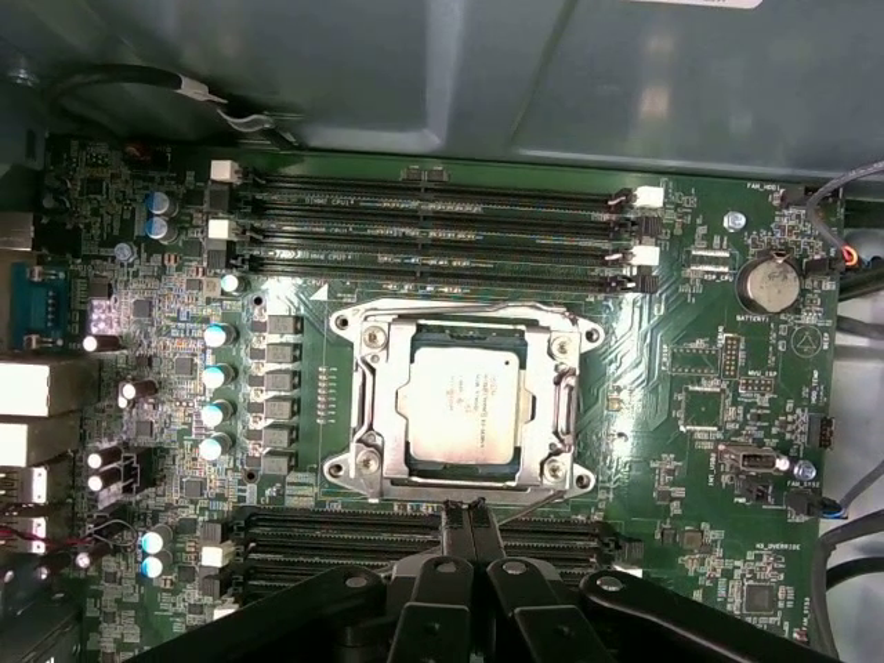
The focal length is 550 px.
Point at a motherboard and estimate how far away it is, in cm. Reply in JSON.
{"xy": [341, 344], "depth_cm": 20.9}
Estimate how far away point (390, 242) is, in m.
0.207
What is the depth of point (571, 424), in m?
0.207
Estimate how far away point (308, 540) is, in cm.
20.8
